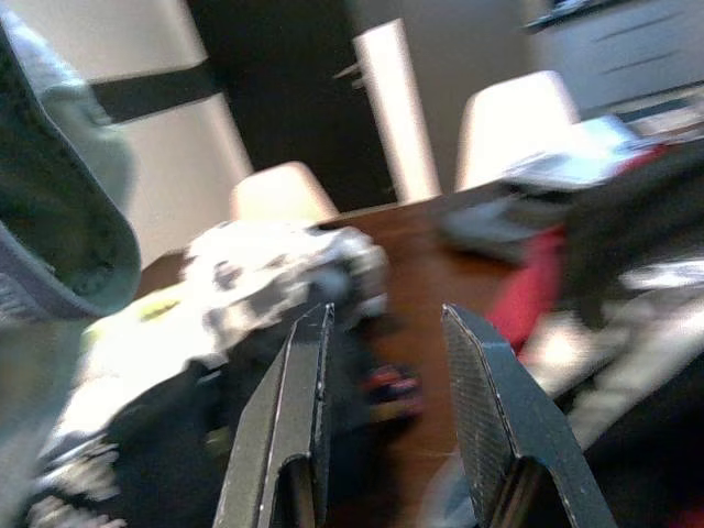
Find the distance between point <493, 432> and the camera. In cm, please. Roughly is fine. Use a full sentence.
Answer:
Looking through the camera, point <493, 432> is about 7 cm away.
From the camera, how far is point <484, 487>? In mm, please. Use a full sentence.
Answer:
In camera coordinates, point <484, 487> has a depth of 78 mm.
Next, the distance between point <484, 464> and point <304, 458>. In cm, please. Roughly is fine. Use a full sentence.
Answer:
The distance of point <484, 464> from point <304, 458> is about 3 cm.
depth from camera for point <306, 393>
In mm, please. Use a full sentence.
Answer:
Point <306, 393> sits 76 mm from the camera.
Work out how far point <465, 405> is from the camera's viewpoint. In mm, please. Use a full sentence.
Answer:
From the lens, point <465, 405> is about 90 mm away.
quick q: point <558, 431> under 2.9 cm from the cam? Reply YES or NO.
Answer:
NO
